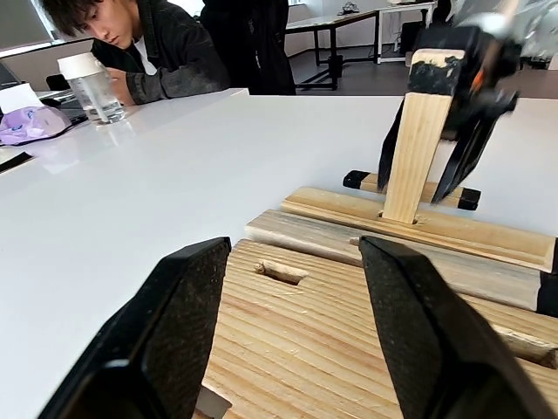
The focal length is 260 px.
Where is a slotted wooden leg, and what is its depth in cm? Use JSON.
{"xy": [437, 67], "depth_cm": 15.9}
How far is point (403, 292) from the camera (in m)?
0.066
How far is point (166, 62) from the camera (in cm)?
82.0
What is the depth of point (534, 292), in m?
0.161
